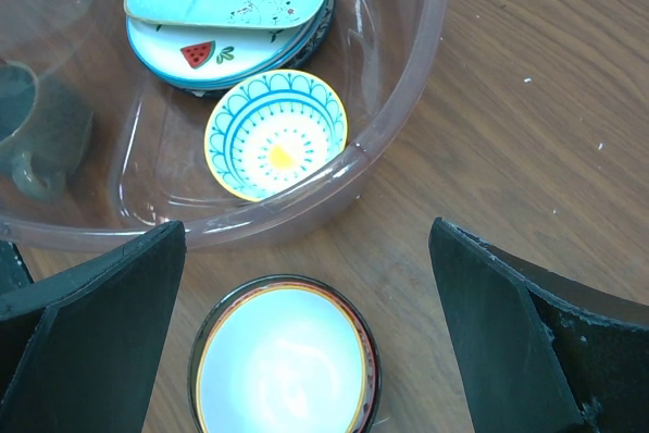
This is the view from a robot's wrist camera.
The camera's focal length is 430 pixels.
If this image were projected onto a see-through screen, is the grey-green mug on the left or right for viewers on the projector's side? Left
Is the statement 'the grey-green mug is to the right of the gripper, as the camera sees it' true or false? False
